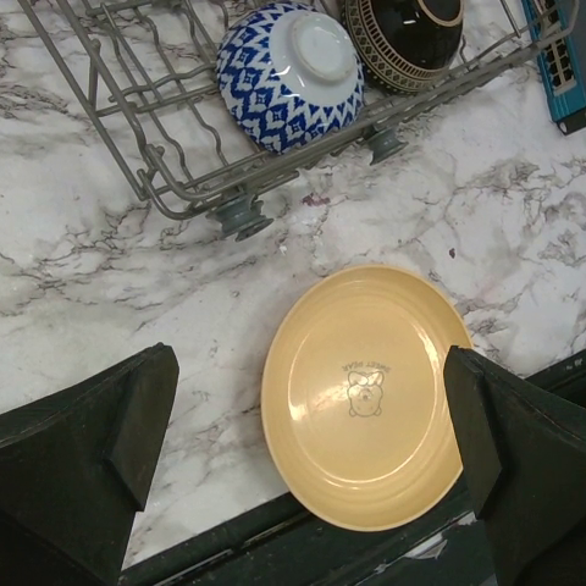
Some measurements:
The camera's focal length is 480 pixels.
Pushing it away from the image centre, which direction does the dark brown bowl at (407,39) go: left or right? -> right
Would the part of the dark brown bowl at (407,39) survive a crop that discards the left half of the image? -> yes
